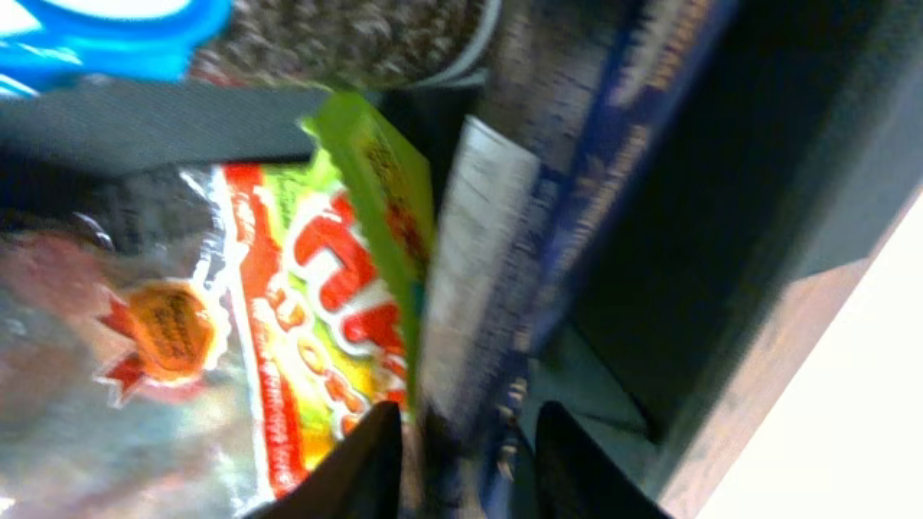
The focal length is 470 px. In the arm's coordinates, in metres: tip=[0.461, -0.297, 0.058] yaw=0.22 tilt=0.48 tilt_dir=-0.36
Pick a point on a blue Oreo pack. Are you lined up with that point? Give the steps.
Blue Oreo pack: pixel (68, 38)
Where the gripper would land: (379, 249)
Error right in the image ≈ -0.037 m
Error up in the image ≈ 0.073 m
Image right, in the arm's axes = (cos(yaw), sin(yaw)) = (cos(0.22), sin(0.22)) = (0.976, 0.218)
Image up, in the arm's axes = (-sin(yaw), cos(yaw)) = (-0.218, 0.976)
Move = error right × image right + error up × image up = -0.037 × (0.976, 0.218) + 0.073 × (-0.218, 0.976) = (-0.052, 0.063) m
Goal = tip + move = (0.461, -0.297) + (-0.052, 0.063) = (0.409, -0.234) m
Distance to move = √((-0.052)² + 0.063²) = 0.082 m
Lined up (within 0.02 m)? 0.082 ≥ 0.02, so no
